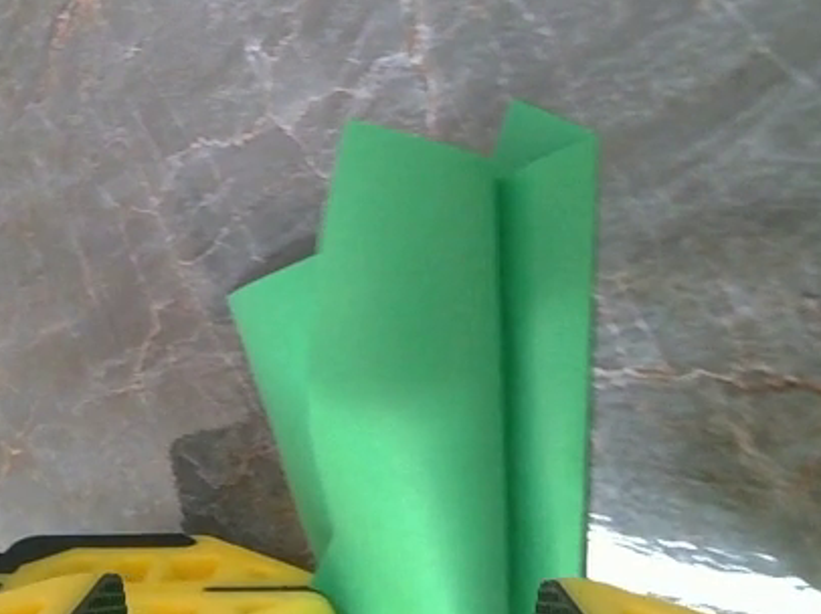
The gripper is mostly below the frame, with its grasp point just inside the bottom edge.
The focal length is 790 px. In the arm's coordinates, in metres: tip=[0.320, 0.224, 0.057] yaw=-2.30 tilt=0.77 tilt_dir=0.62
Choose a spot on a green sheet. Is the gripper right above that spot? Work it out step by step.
Green sheet: pixel (421, 350)
Going straight down, the gripper lands at: (456, 522)
Gap right in the image: about -0.005 m
Gap up in the image: about 0.025 m
Image right, in the arm's axes = (cos(yaw), sin(yaw)) = (cos(-2.30), sin(-2.30)) = (-0.666, -0.746)
Image up, in the arm's axes = (-sin(yaw), cos(yaw)) = (0.746, -0.666)
Move = gap right * image right + gap up * image up = -0.005 * (-0.666, -0.746) + 0.025 * (0.746, -0.666) = (0.022, -0.013) m
New position = tip + move = (0.320, 0.224) + (0.022, -0.013) = (0.342, 0.211) m
Length of the move = sqrt(0.022^2 + (-0.013)^2) = 0.026 m
Lined up (within 0.02 m)? 0.026 >= 0.02, so no
